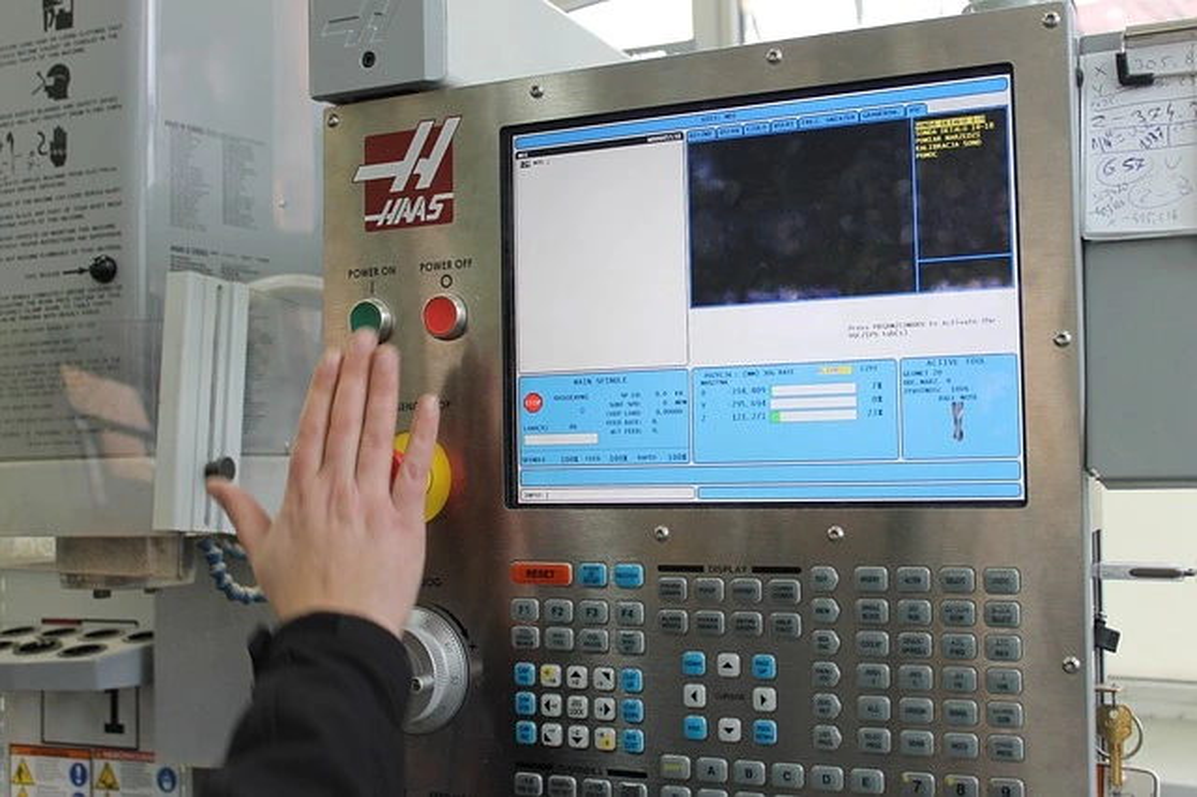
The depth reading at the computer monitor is 1066mm.
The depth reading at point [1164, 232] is 1009mm.
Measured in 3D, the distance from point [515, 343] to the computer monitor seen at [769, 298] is 165mm.
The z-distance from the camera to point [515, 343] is 1125mm.
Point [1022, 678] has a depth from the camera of 1002mm.
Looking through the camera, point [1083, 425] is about 1007mm away.
